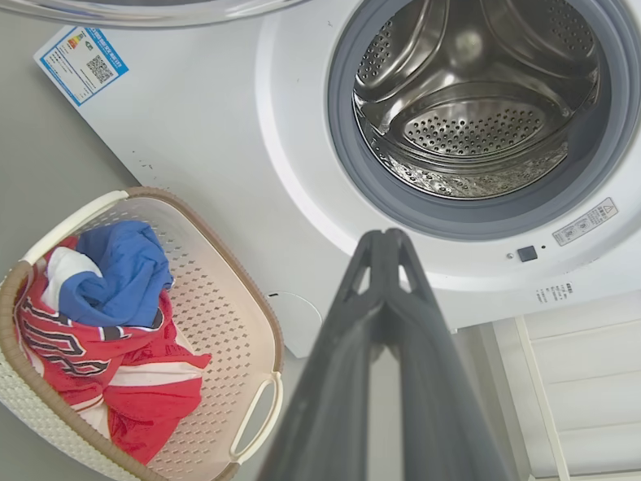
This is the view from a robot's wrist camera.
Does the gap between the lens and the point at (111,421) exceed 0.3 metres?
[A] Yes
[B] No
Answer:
[A] Yes
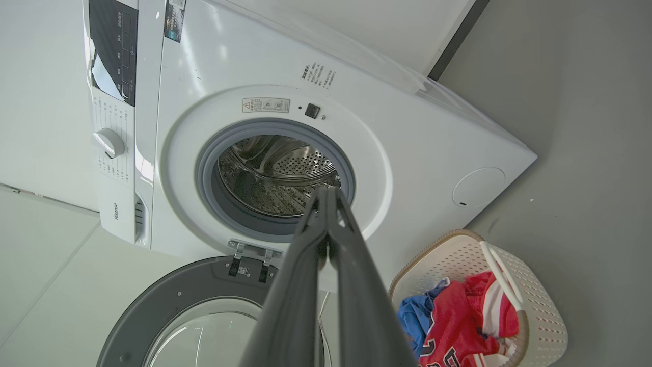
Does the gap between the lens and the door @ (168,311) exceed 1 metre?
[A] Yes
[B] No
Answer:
[B] No
